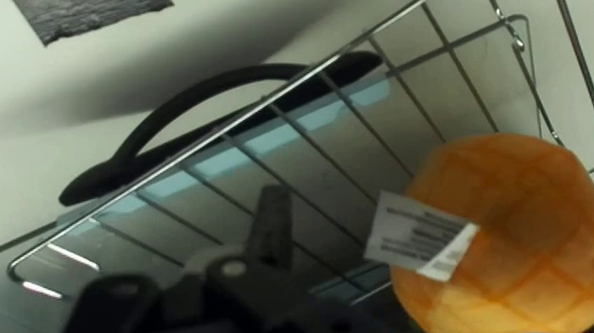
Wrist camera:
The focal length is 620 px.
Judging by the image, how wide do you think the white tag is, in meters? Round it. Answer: 0.02 m
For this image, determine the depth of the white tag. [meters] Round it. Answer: 0.18 m
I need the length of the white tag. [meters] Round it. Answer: 0.03 m
